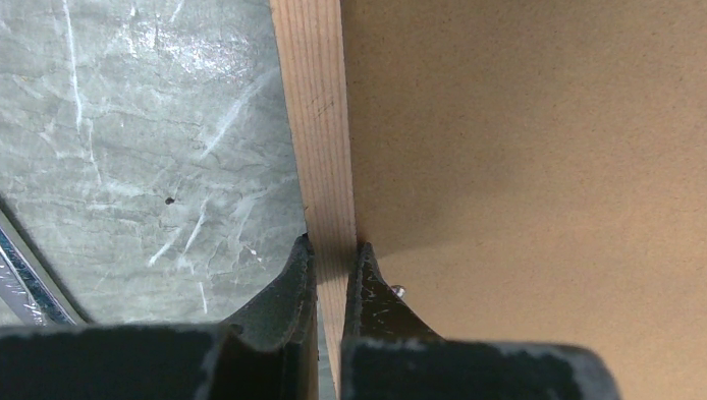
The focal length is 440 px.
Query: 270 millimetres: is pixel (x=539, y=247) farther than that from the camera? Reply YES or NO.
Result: NO
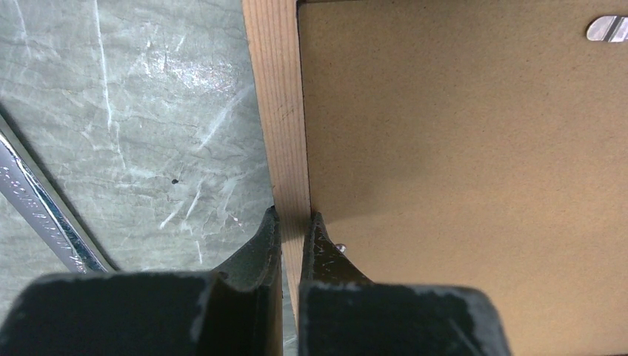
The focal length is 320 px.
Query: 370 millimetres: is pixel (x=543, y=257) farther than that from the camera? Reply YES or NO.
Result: NO
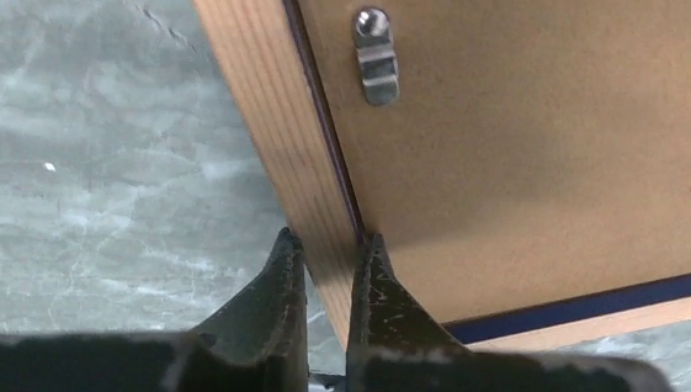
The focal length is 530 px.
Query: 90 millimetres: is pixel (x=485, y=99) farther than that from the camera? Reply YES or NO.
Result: YES
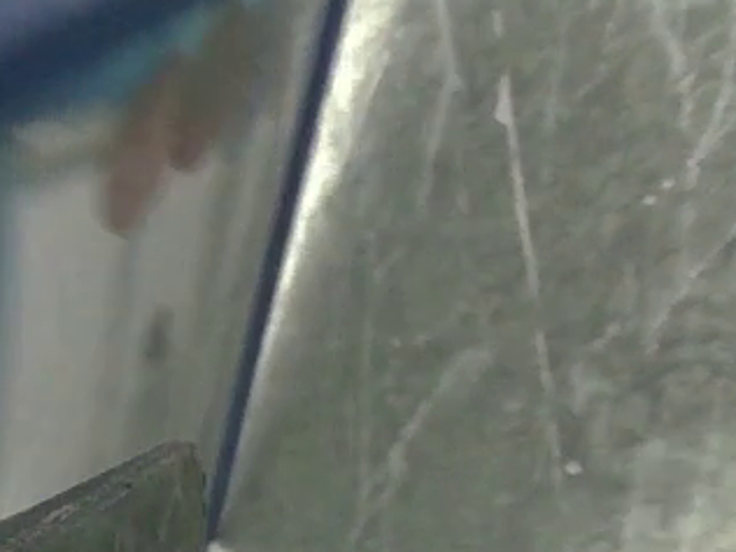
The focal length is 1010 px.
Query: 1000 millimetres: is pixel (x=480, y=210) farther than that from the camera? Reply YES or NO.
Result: NO
